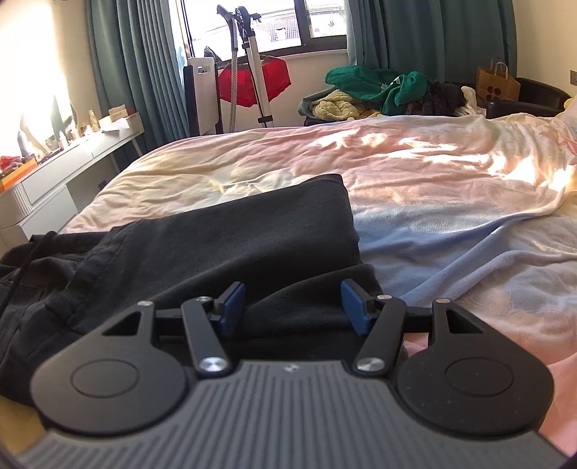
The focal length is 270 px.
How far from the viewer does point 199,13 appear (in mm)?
1447

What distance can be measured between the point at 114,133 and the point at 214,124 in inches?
28.85

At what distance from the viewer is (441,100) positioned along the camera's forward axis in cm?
108.6

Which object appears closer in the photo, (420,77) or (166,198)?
(166,198)

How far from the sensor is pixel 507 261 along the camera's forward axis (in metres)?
0.21

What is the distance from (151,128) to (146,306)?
6.630ft

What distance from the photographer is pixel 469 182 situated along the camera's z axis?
372mm

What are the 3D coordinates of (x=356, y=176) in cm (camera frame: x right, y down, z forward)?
(10.2, -7.7, 42.6)

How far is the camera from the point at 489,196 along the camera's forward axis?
330 mm

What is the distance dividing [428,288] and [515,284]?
98mm

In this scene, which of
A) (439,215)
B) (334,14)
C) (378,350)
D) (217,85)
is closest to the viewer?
(378,350)

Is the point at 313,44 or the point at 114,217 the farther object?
the point at 313,44

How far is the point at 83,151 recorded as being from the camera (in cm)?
108.9

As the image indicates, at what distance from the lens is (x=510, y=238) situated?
0.795 feet

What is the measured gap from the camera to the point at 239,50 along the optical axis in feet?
3.38

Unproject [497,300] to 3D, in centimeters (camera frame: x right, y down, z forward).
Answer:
(18.1, 6.9, 18.1)

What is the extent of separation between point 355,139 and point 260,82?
75.5 centimetres

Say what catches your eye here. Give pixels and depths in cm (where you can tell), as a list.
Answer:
- red garment (249, 83)
- black trousers (234, 237)
- bed stand teal curtains (119, 72): 143.8 cm
- black drawstring (25, 267)
